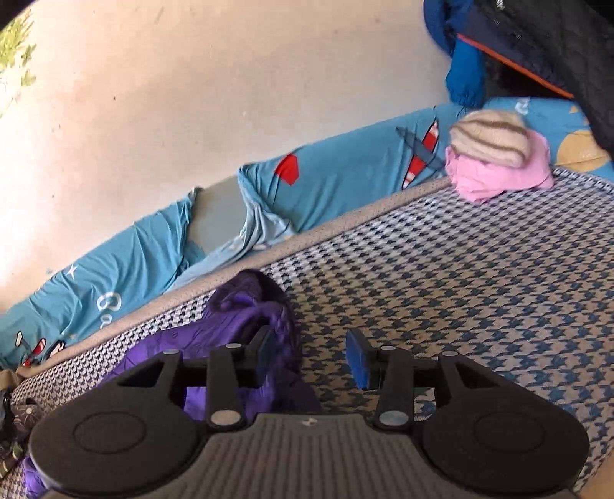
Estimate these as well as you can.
The distance of the pink folded cloth at (499, 180) from point (511, 298) is about 29 cm.
Between point (499, 195) and point (513, 373), the one that lies farther from the camera is point (499, 195).
The photo places the pink folded cloth at (499, 180) at a depth of 43 cm.
Point (274, 141) appears at a camera distance of 59 cm.
The distance between the lens and point (511, 298) is 26 cm.
Relative to the camera, point (108, 149) sits at a depth of 49 cm.
The camera sees point (432, 272) at a depth of 35 cm.
